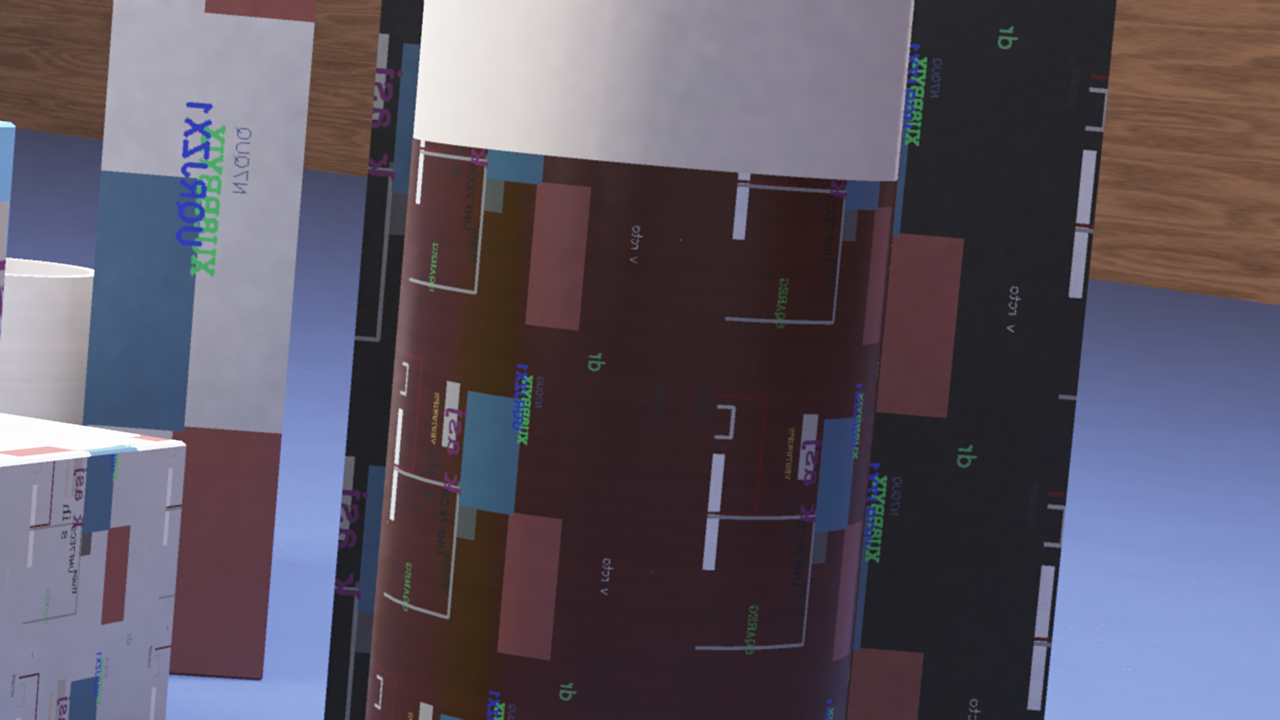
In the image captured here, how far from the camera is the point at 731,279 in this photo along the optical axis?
554 millimetres

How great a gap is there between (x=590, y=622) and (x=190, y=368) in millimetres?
325

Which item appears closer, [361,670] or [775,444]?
[775,444]

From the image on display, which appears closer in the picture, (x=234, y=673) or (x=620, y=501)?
(x=620, y=501)

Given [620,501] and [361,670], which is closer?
[620,501]

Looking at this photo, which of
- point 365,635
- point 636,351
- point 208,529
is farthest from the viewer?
point 208,529

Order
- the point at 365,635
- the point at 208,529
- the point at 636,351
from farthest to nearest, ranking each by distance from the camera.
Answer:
the point at 208,529 → the point at 365,635 → the point at 636,351

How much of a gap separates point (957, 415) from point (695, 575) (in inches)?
6.42

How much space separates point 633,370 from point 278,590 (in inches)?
18.91

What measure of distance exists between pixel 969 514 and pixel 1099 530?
635 mm

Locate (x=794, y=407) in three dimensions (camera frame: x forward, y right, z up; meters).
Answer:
(0.563, 0.027, -0.008)

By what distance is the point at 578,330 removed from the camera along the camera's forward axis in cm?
55.3

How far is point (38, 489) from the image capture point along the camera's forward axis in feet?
2.439

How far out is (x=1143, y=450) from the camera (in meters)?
1.662

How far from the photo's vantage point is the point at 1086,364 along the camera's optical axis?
2.182m

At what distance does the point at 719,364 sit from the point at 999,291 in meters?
0.165

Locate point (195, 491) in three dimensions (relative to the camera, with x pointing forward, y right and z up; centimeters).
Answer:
(86.3, -11.7, -3.5)

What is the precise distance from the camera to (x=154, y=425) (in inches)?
33.87

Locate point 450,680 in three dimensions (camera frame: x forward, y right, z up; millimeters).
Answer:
(568, -33, -56)

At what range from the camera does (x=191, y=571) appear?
34.06 inches

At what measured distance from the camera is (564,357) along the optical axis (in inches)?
21.83

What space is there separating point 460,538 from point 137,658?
243 millimetres

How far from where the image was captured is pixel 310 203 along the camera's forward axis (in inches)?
133.47
